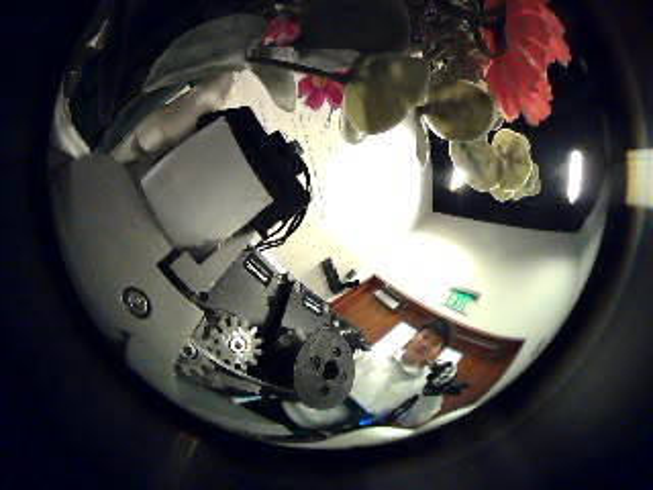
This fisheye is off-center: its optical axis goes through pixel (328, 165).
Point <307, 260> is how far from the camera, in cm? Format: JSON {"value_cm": 121}
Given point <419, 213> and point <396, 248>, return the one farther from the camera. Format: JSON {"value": "point <419, 213>"}
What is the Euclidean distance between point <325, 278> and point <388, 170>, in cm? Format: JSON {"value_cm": 132}
